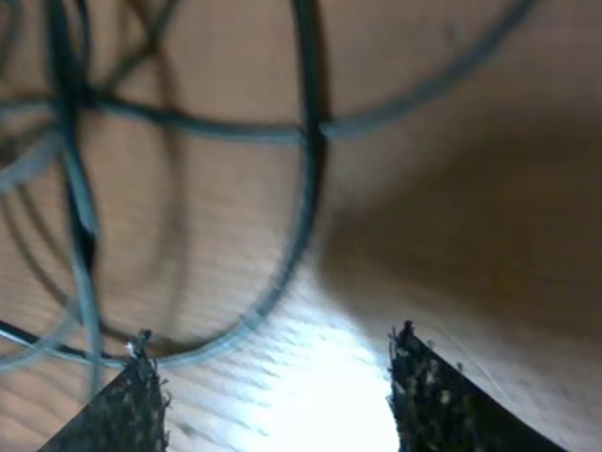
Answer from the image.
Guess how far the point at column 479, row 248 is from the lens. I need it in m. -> 0.125 m
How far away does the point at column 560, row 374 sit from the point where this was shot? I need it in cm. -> 11.9 cm
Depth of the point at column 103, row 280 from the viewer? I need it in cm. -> 16.6 cm
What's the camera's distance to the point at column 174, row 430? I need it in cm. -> 15.7 cm
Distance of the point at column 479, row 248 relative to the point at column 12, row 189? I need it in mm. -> 171 mm
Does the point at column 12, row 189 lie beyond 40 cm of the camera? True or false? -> False
